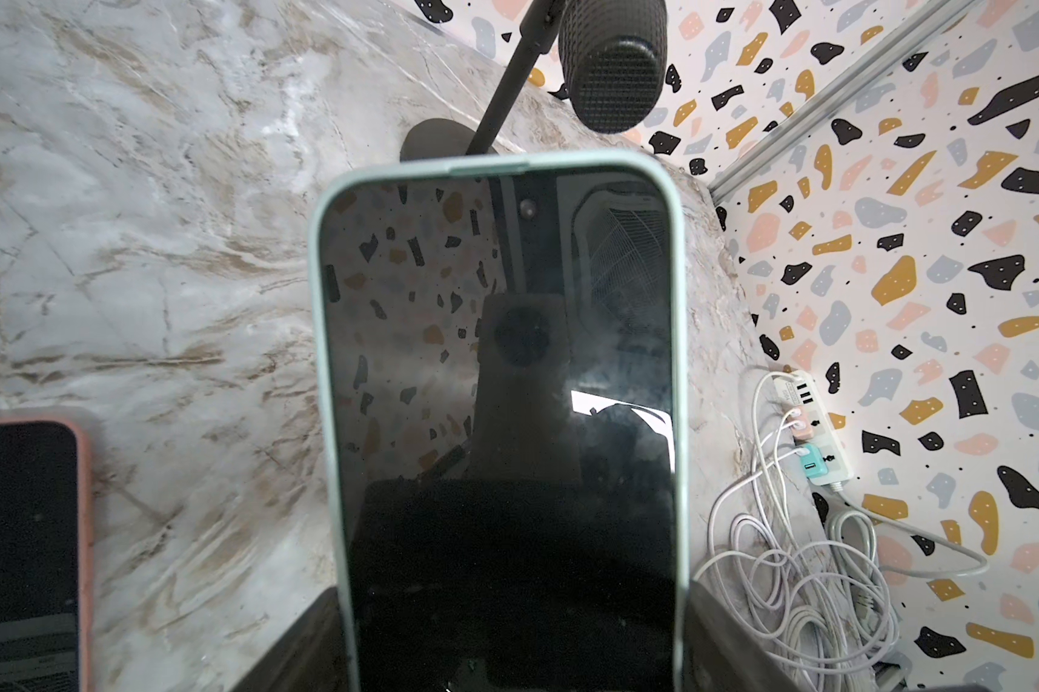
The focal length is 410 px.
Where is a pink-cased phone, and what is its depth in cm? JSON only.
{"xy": [42, 416], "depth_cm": 18.2}
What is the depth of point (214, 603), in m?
0.192
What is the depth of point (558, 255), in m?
0.078
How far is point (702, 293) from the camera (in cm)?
56.8
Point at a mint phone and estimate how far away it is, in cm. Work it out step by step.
Position in the image: (498, 288)
Edges: (326, 447), (684, 434)
Apparent span = √((684 − 326)² + (447 − 434)²) = 358 px
Real span ≈ 7.2 cm
Distance from the camera = focal length × real span / apparent span = 410 × 7.2 / 358 = 8.2 cm
